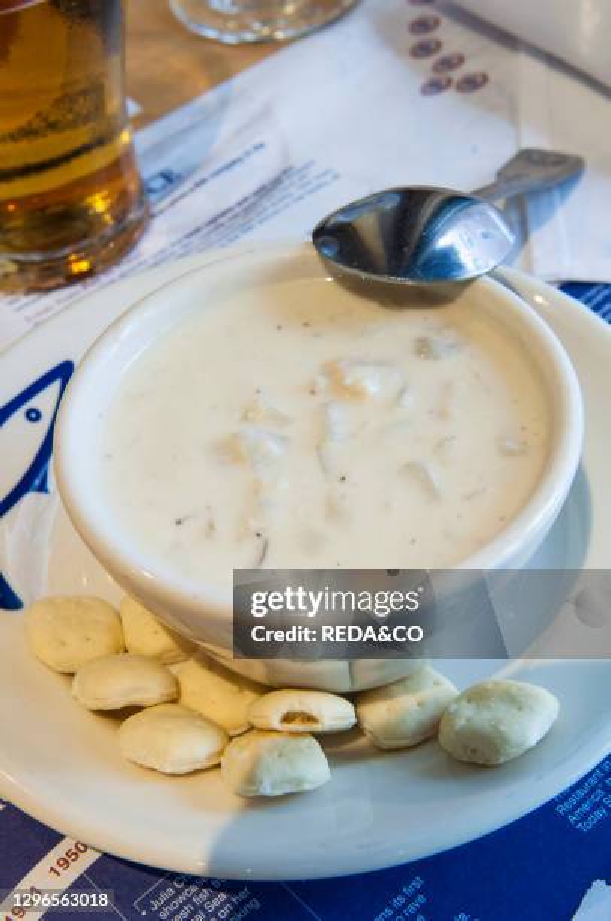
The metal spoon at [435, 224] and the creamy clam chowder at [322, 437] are 8 centimeters apart.
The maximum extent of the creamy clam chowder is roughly 11 centimeters.
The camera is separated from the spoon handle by 56 centimeters.
